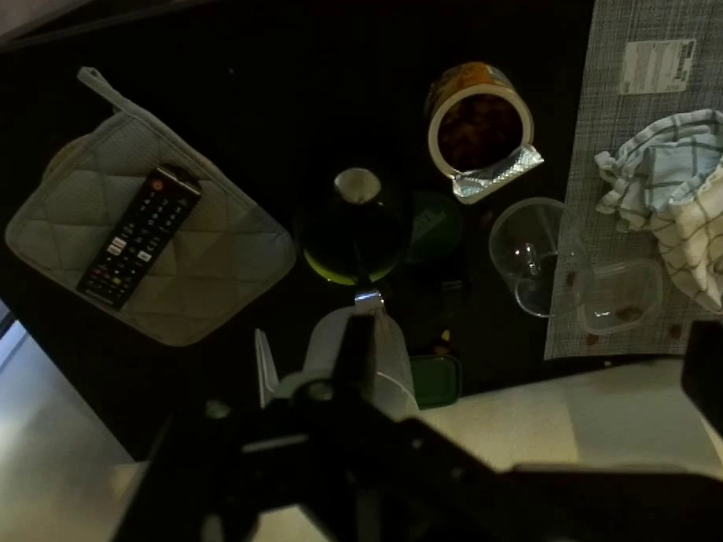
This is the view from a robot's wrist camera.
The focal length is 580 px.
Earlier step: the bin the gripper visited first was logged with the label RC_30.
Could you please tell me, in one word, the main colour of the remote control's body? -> Black
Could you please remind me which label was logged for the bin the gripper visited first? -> The bin visited first was logged with the label RC_30.
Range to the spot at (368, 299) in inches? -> 18.6
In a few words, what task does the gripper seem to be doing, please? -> Handling a light-coloured, cup-like container
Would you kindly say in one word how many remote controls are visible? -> One
